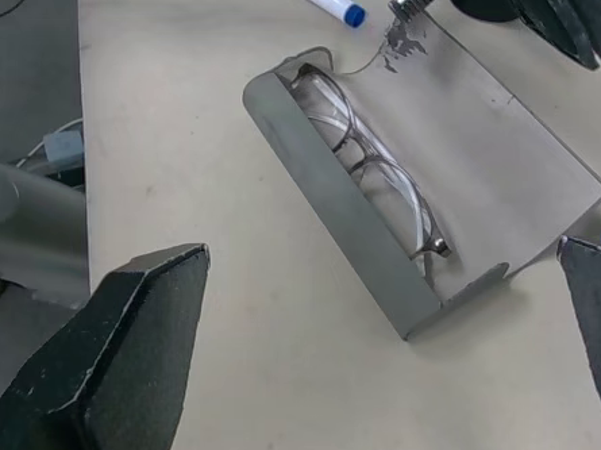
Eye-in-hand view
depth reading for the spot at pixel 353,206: 10 in
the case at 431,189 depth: 10 in
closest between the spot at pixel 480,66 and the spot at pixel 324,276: the spot at pixel 324,276
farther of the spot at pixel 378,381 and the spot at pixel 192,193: the spot at pixel 192,193
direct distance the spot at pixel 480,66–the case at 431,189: 4 in
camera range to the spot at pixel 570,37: 9 in
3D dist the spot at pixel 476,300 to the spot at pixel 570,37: 5 in
